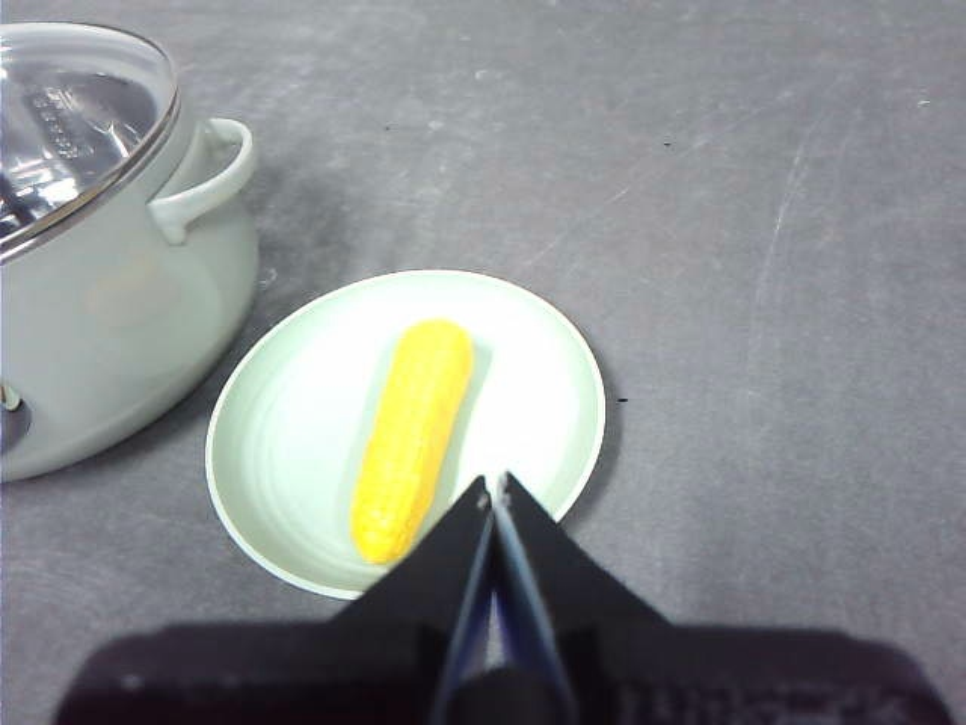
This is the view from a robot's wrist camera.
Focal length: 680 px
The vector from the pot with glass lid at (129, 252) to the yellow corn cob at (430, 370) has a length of 15 centimetres.
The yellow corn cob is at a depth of 34 centimetres.
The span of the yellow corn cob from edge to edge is 4 centimetres.
